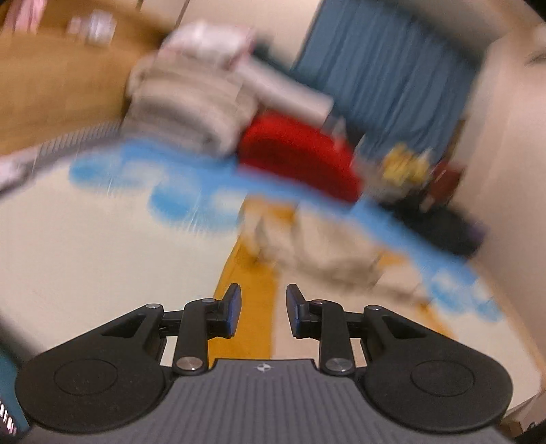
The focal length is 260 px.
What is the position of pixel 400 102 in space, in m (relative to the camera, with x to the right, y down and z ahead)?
(1.258, -1.158, 1.932)

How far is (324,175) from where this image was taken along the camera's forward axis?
3.532ft

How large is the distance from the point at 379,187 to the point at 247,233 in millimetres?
1342

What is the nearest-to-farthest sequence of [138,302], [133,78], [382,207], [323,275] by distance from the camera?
[138,302] < [323,275] < [133,78] < [382,207]

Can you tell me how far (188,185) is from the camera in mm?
771

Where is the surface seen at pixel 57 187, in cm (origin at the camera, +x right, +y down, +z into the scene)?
(-55.0, -10.6, 50.4)

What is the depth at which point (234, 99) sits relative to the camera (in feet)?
3.255

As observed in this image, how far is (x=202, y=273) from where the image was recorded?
47.2cm

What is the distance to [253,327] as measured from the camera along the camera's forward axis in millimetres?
392

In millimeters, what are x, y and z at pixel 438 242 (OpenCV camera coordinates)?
(911, 80, 1118)

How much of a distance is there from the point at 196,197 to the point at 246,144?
0.418 meters

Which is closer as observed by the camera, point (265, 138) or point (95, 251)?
point (95, 251)

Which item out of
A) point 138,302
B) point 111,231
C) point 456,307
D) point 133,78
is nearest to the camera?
point 138,302

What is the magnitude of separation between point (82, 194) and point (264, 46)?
1035 millimetres

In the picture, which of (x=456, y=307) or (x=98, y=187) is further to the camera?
(x=456, y=307)

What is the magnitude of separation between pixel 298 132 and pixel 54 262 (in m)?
0.969

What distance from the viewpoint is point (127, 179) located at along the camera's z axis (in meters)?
0.666

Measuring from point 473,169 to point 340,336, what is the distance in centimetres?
211.3

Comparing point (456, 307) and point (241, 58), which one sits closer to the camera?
point (456, 307)

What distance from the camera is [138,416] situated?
0.038 meters

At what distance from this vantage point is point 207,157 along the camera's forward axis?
1.020m

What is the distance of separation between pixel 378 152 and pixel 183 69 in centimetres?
188.0

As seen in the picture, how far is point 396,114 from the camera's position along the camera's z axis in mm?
1991
